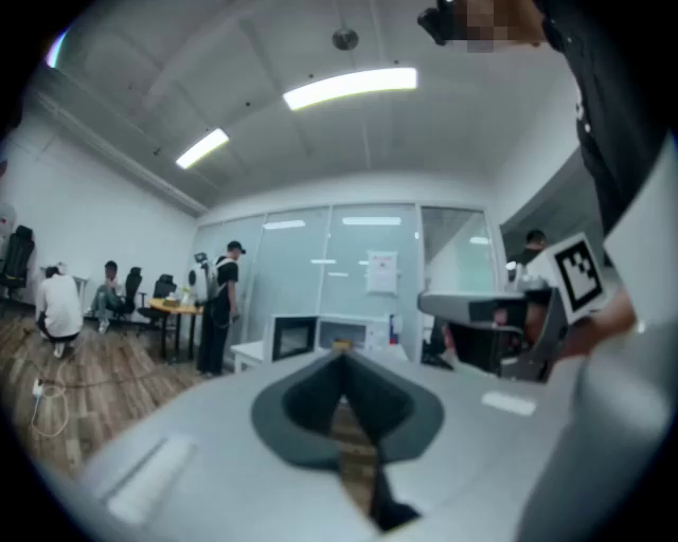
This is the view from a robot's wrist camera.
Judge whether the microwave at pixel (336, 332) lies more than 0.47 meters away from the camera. Yes
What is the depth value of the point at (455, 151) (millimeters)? 1773 millimeters
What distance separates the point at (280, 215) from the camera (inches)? 85.6 inches
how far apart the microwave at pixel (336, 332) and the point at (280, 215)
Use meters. 1.906 meters
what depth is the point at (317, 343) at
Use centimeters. 87.9 centimeters
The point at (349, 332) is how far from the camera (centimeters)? 97.9 centimeters
